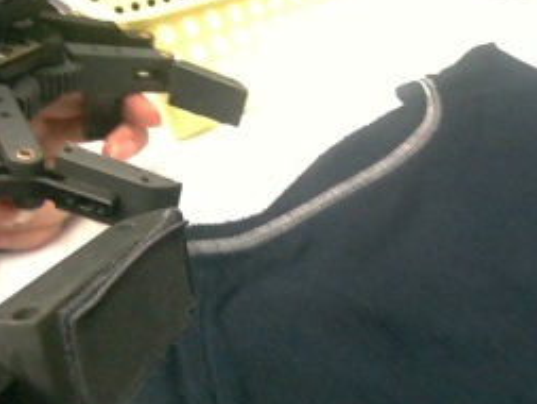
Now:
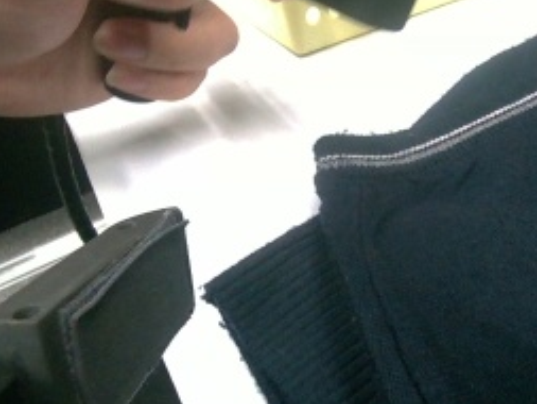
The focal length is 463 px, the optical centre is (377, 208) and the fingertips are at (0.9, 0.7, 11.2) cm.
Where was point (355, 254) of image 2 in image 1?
[195, 333]
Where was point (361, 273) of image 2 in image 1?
[198, 349]
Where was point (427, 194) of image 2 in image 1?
[264, 271]
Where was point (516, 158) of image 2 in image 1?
[343, 231]
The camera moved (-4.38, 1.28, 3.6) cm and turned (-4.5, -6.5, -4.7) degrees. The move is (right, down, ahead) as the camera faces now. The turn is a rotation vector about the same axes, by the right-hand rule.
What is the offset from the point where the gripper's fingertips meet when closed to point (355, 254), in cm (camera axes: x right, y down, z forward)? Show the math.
In image 1: (195, 333)
Lens distortion: small
Corrected for the turn = (195, 333) rotated by (4.5, 6.5, 4.7) degrees = (248, 279)
Disparity in x = 248 - 355 = -107 px
Pixels from centre = 248 - 377 = -129 px
Depth = (focal length * move right - pixels from centre * move ahead) / disparity = (463 * (-4.38) - (-129) * 3.6) / (-107) = (-2027.94 - (-464.4)) / (-107) = -1563.54 / (-107) = 14.6 cm
Right of the camera = (x - centre x) * depth / focal length = (355 - 377) * 14.6 / 463 = -0.7 cm
Down from the camera = (y - centre y) * depth / focal length = (254 - 208) * 14.6 / 463 = 1.5 cm
From the fingertips = (right, down, depth) - fingertips = (-0.7, 1.5, 14.6) - (0.9, 0.7, 11.2) = (-1.6, 0.8, 3.4) cm
Between the fingers? no
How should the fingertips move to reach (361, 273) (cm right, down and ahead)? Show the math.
In image 1: (198, 349)
Lens distortion: small
Corrected for the turn = (198, 349) rotated by (4.5, 6.5, 4.7) degrees = (250, 294)
Disparity in x = 250 - 361 = -111 px
Pixels from centre = 250 - 377 = -127 px
Depth = (focal length * move right - pixels from centre * move ahead) / disparity = (463 * (-4.38) - (-127) * 3.6) / (-111) = (-2027.94 - (-457.2)) / (-111) = -1570.74 / (-111) = 14.2 cm
Right of the camera = (x - centre x) * depth / focal length = (361 - 377) * 14.2 / 463 = -0.5 cm
Down from the camera = (y - centre y) * depth / focal length = (273 - 208) * 14.2 / 463 = 2.0 cm
From the fingertips = (right, down, depth) - fingertips = (-0.5, 2.0, 14.2) - (0.9, 0.7, 11.2) = (-1.4, 1.3, 3.0) cm
Between the fingers? no
